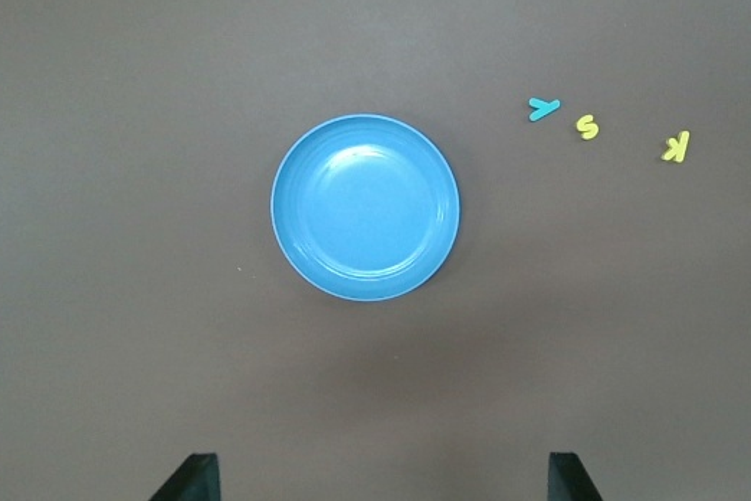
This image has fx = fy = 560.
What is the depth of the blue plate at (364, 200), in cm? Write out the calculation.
Physical size ≈ 19.7 cm
Edges: (298, 140), (431, 274)
Apparent size = √((431 - 298)² + (274 - 140)²) = 189 px
Distance from the camera = focal length × physical size / apparent size = 560 × 19.7 / 189 = 58.4 cm
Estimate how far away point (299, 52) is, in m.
0.575
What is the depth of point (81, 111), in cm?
58.1
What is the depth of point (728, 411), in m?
0.670
